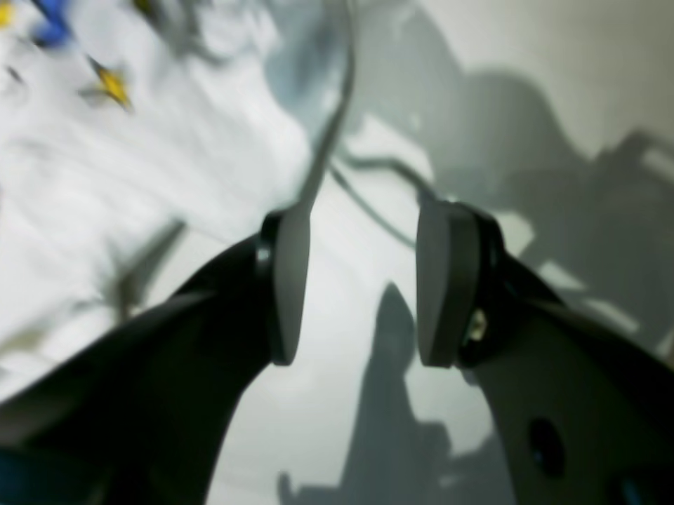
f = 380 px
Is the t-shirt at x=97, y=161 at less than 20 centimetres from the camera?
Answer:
No.
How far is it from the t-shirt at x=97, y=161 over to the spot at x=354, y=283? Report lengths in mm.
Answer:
approx 174 millimetres
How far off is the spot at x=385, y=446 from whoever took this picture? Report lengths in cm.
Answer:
Approximately 17.0 centimetres.
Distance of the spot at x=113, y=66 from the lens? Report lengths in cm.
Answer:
24.8 centimetres from the camera.
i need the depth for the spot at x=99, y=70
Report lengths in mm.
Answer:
The spot at x=99, y=70 sits about 251 millimetres away.
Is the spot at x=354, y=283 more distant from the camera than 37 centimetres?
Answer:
No.
